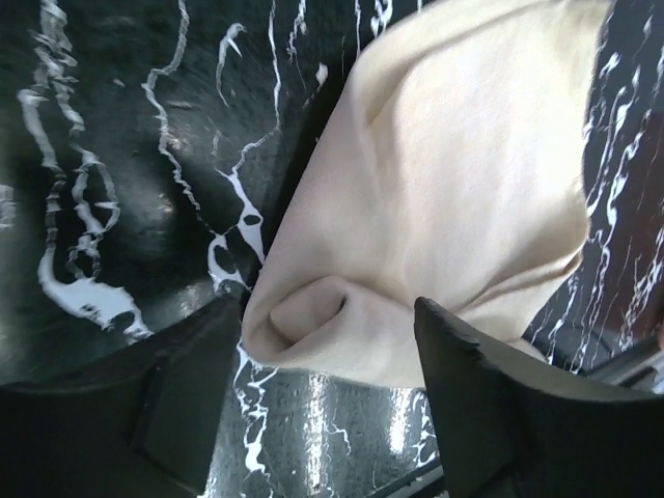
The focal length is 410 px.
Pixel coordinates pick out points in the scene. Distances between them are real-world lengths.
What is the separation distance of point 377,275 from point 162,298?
0.100 m

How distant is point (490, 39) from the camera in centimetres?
20.0

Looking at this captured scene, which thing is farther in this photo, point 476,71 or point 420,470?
point 420,470

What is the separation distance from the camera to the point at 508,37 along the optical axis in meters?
0.205

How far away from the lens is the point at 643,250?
1.359 ft

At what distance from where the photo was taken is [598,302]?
0.389 m

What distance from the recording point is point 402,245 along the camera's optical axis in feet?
0.687

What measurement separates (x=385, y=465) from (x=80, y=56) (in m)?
0.276

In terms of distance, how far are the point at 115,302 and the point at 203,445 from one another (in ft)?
0.222

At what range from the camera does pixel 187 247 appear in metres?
0.155

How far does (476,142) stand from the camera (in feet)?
0.708

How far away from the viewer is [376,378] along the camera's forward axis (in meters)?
0.204

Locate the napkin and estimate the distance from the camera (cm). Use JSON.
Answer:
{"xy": [458, 187], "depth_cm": 21.9}

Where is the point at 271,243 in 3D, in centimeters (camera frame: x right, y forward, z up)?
(-2.7, 17.5, 0.4)

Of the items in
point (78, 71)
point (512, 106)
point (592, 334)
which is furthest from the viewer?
point (592, 334)

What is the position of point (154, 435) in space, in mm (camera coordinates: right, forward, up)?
(-34, 76, -35)

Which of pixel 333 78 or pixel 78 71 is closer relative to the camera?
pixel 78 71

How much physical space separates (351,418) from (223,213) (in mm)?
148
